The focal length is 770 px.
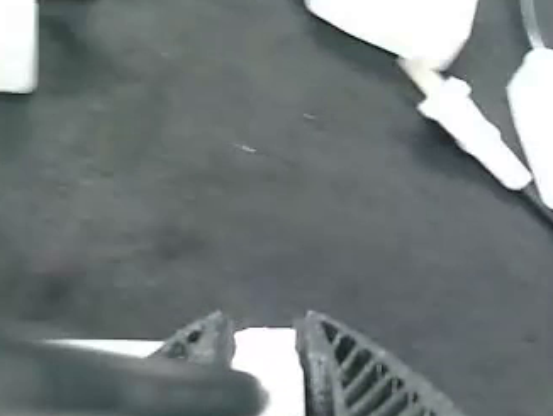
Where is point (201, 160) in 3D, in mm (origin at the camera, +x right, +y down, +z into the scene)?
(-22, -14, 226)

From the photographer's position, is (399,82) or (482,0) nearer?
(399,82)

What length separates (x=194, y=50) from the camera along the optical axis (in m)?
0.243

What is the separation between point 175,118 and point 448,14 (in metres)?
0.093

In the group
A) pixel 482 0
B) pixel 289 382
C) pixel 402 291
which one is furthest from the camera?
pixel 482 0

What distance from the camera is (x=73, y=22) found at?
23.8 centimetres

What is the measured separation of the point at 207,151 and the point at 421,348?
0.275 ft

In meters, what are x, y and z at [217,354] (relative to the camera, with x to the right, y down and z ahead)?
(-0.009, 0.023, 0.120)

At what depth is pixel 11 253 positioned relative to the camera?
7.97 inches

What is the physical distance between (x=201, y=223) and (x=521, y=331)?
9.9 centimetres

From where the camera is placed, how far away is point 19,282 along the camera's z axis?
0.654 ft

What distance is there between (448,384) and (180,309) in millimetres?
77

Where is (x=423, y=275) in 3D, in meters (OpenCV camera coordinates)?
(0.043, 0.020, 0.224)

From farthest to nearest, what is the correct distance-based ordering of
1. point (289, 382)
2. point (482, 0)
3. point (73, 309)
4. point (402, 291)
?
point (482, 0) → point (402, 291) → point (73, 309) → point (289, 382)

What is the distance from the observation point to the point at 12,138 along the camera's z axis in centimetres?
21.7

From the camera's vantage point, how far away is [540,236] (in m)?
0.239

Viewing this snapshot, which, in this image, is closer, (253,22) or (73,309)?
(73,309)

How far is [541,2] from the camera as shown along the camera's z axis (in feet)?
0.940

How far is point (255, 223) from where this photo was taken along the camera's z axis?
220 mm

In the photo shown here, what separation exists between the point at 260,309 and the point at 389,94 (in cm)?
8.8

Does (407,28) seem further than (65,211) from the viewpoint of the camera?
Yes

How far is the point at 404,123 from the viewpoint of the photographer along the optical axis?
24.8cm

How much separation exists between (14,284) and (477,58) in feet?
0.551
